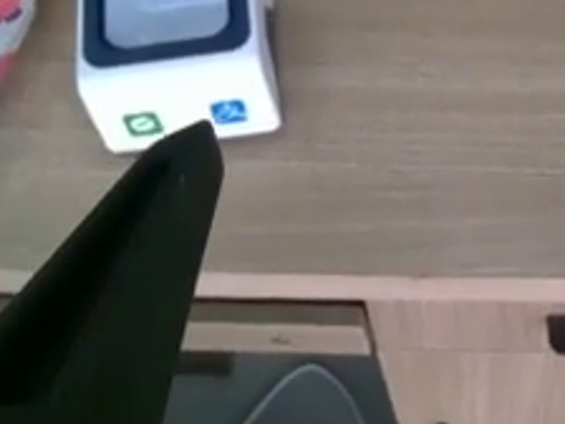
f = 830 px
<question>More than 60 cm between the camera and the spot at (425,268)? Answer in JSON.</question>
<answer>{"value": false}</answer>
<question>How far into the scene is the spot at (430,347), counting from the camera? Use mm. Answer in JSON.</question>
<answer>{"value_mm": 576}</answer>
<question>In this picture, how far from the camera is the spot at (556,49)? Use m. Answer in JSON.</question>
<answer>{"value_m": 0.47}</answer>
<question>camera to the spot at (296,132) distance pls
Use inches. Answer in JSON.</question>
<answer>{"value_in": 19}</answer>
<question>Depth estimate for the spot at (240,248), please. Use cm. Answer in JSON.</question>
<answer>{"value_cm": 44}</answer>
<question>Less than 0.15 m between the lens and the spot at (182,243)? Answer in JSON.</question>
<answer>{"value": true}</answer>
